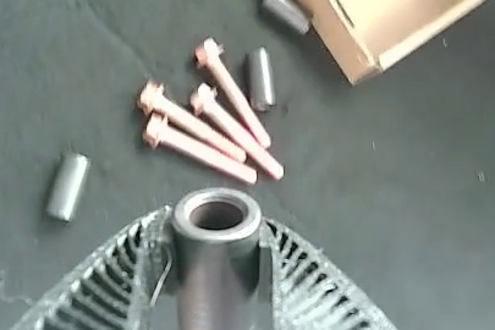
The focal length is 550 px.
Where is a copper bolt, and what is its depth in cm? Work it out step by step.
Position in the image: (158, 133)
Opposite edges: (147, 125), (240, 180)
Size in pixels = √((240 − 147)² + (180 − 125)²) = 108 px
Actual size ≈ 7.4 cm
Distance = focal length × actual size ÷ size in pixels = 550 × 7.4 ÷ 108 = 37.7 cm
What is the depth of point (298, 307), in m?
0.102
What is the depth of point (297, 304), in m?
0.103
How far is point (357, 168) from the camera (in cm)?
40.6
